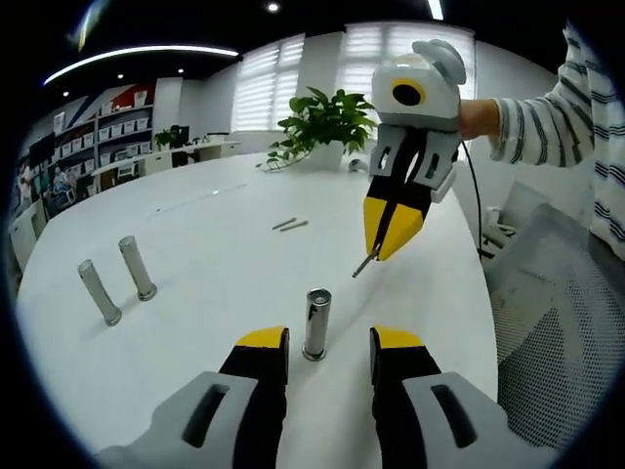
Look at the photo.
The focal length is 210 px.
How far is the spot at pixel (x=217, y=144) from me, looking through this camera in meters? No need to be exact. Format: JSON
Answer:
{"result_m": 2.6}
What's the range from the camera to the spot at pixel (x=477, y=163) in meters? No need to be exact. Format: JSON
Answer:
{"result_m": 1.7}
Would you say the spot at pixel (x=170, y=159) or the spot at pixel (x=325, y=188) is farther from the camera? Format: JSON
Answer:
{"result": "spot at pixel (x=170, y=159)"}
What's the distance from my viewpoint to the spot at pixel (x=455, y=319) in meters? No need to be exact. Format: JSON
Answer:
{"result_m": 0.2}
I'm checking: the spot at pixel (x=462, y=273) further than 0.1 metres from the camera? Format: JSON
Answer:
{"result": true}
